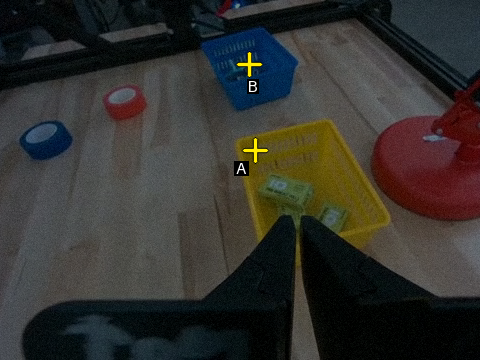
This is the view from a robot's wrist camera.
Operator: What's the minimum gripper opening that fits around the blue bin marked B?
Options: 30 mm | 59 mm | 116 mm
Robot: 116 mm
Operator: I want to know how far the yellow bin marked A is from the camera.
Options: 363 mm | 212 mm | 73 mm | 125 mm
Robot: 363 mm
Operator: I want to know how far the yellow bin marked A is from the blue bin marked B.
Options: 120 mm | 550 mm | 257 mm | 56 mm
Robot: 257 mm
